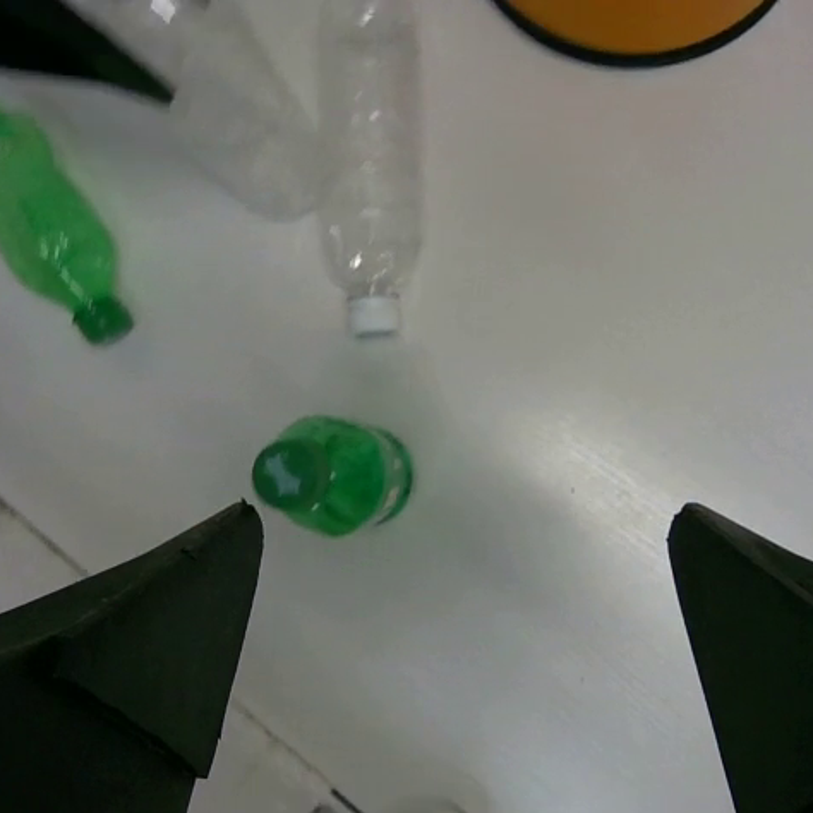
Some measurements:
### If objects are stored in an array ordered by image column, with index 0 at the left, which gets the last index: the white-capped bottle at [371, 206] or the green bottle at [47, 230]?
the white-capped bottle

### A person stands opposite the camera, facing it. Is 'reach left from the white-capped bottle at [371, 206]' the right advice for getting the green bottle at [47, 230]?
no

